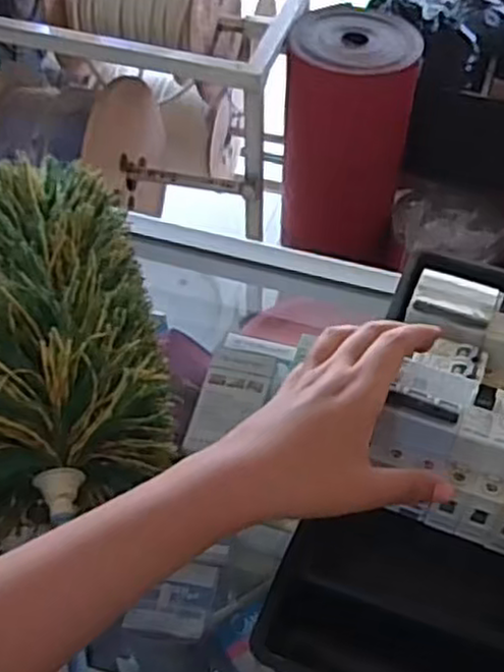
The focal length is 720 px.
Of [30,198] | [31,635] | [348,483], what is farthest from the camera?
[30,198]

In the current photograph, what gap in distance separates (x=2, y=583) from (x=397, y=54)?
126.6cm

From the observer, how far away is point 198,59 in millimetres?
1288

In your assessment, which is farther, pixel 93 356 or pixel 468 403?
pixel 93 356

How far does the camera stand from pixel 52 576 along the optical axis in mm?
295

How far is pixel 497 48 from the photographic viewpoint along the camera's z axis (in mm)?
1637

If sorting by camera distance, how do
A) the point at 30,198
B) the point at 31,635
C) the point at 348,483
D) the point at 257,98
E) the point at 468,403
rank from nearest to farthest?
the point at 31,635 < the point at 348,483 < the point at 468,403 < the point at 30,198 < the point at 257,98

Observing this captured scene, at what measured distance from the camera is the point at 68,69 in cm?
142.6

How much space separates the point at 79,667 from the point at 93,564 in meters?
0.11

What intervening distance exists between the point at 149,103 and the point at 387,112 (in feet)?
1.48

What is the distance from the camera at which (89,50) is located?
4.430ft

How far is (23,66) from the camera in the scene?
4.948ft

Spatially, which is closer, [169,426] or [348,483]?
[348,483]

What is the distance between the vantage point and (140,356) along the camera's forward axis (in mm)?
469

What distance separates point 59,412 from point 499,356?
0.916 ft

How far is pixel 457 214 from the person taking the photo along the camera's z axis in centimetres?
154.4

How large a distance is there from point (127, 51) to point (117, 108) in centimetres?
9.4

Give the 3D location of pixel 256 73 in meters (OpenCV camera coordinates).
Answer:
(0.012, -0.425, 1.253)

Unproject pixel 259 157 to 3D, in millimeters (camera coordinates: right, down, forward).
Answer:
(17, -313, 1340)

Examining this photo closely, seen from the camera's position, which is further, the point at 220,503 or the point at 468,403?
the point at 468,403

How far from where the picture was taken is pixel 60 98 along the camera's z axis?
1402mm

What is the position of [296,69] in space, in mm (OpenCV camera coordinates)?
(85, -468, 1352)

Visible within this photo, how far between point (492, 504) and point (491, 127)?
60.71 inches
